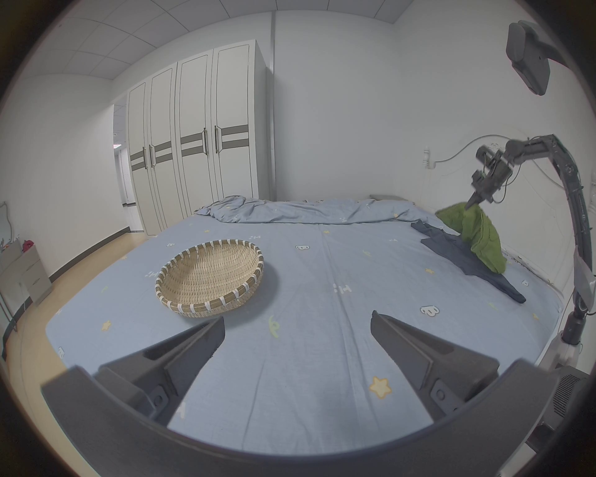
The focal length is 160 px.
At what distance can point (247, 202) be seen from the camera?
43.83 inches

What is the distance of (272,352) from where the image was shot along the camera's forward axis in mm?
241

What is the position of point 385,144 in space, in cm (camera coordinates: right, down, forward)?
(103.1, -111.5, 159.7)

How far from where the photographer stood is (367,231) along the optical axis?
748 mm

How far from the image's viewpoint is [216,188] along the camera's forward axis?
133.2 centimetres

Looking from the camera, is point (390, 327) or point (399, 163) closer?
point (390, 327)

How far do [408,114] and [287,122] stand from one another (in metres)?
1.373

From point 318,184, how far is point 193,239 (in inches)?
58.64

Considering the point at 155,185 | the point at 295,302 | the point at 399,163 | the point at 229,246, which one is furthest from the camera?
the point at 399,163

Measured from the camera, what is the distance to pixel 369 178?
5.818 ft

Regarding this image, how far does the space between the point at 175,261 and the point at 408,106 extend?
2.377 meters

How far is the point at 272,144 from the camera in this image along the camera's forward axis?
161.2 centimetres

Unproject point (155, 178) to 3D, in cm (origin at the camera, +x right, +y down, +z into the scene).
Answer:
(-146.3, -62.1, 125.8)

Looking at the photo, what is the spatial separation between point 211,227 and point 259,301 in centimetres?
65.0

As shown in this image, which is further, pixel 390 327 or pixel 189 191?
pixel 189 191

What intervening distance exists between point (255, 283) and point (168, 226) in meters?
1.802

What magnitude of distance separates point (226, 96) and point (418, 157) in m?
1.854

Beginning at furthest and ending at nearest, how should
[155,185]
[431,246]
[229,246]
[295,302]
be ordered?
1. [155,185]
2. [431,246]
3. [229,246]
4. [295,302]

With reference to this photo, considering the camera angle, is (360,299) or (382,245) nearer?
(360,299)

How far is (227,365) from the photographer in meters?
0.211

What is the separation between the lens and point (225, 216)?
35.68 inches

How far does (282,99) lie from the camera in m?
1.420

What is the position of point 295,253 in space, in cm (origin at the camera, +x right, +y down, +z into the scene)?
(-1.0, 5.3, 56.0)
